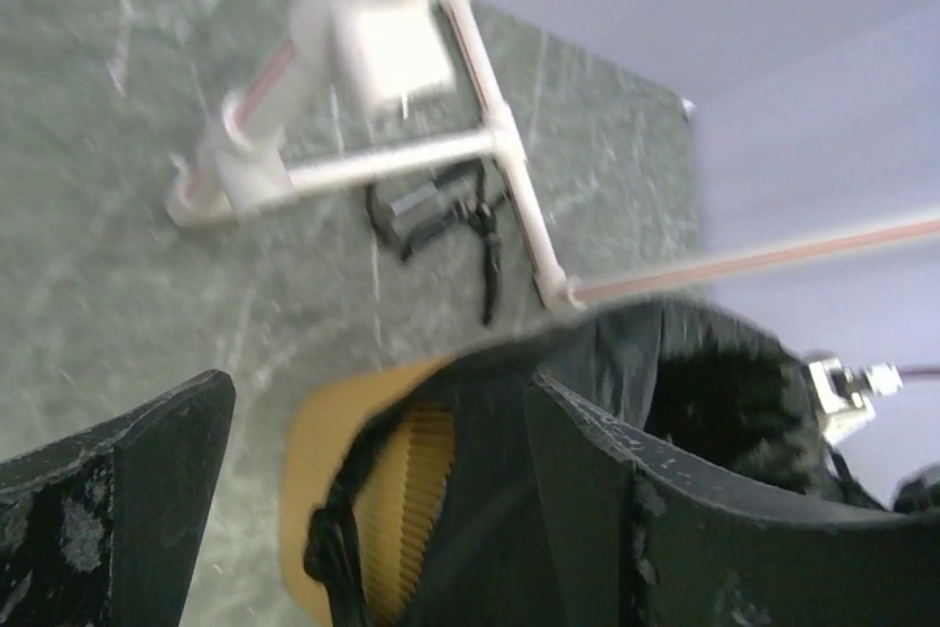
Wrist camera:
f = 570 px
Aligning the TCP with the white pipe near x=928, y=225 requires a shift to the right.
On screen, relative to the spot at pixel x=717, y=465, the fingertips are higher.
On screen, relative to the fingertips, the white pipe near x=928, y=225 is higher.
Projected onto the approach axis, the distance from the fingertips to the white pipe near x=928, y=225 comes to 0.21 metres.
